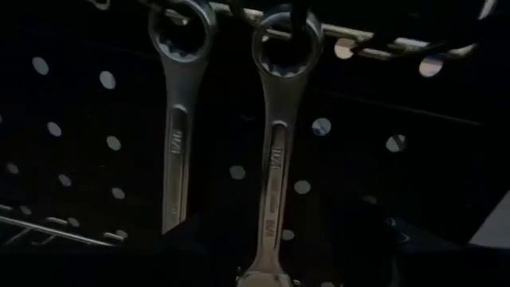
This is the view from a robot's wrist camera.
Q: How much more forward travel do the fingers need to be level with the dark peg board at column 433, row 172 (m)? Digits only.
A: 0.007
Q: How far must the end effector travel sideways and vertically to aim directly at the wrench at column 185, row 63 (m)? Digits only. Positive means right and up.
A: -0.036, 0.051
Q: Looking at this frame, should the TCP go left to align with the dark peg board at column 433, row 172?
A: No.
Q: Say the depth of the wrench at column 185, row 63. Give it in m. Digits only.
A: 0.092
